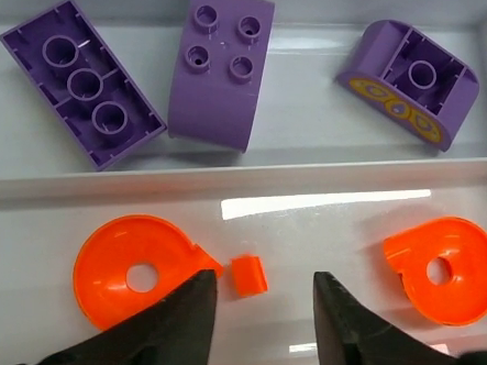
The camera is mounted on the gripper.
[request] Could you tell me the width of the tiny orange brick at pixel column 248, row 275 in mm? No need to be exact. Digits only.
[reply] 14
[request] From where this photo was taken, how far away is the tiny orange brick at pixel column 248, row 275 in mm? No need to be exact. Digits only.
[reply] 176
